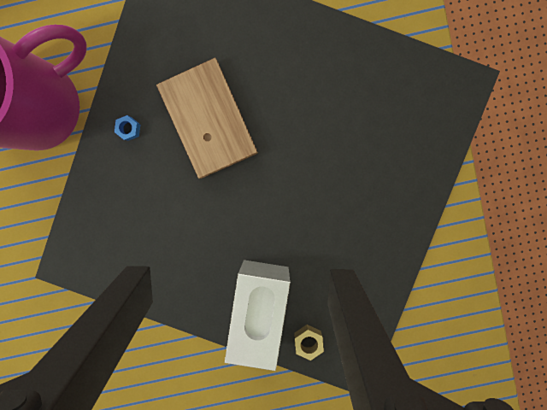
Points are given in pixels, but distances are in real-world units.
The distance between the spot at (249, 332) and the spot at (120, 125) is 219 mm.
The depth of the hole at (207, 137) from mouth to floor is 4 mm.
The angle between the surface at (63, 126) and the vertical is 1 degree.
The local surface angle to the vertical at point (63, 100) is 1 degree.
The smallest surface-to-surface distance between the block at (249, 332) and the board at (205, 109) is 87 mm.
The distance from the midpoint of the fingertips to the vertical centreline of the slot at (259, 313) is 78 mm.
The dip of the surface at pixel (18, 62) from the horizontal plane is 90 degrees.
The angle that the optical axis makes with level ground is 86 degrees.
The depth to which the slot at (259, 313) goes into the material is 8 mm.
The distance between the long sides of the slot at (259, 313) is 22 mm.
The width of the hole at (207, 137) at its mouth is 8 mm.
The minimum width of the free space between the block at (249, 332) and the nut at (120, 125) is 152 mm.
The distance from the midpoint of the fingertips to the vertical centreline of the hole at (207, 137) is 87 mm.
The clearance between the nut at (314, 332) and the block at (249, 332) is 16 mm.
